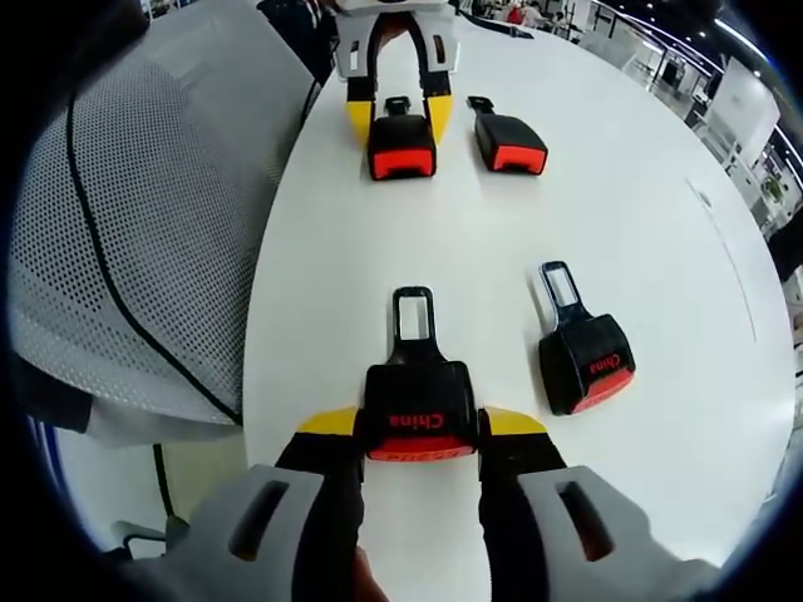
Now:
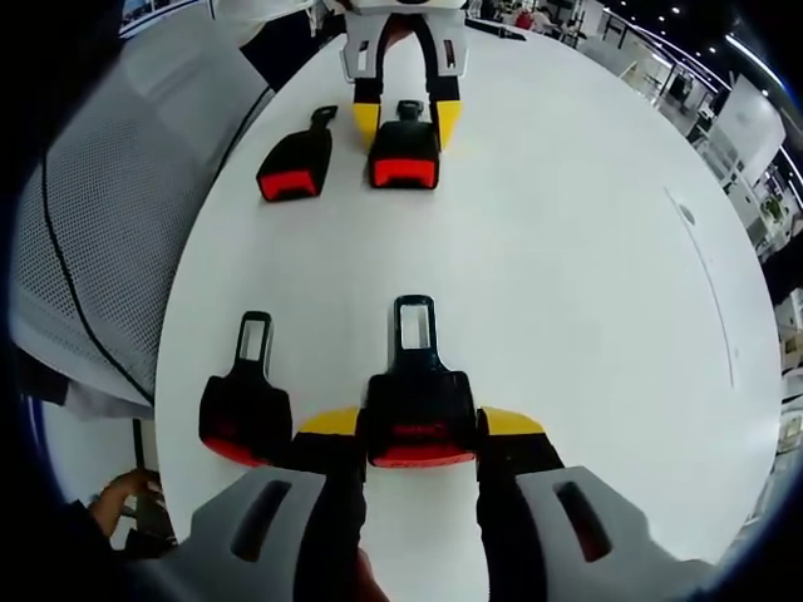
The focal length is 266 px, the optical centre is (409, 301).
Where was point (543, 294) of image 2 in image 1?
[629, 264]
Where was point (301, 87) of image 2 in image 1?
hidden
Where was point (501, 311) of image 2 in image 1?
[608, 278]
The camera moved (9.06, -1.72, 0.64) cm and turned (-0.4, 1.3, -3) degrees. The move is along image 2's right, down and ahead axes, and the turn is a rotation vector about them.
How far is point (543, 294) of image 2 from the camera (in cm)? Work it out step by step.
In image 1: (629, 264)
Lens distortion: too large to triangulate
Depth ≈ 16.2 cm
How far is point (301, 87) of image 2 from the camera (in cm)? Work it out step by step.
In image 1: hidden, so can't triangulate
Depth ≈ 30.0 cm
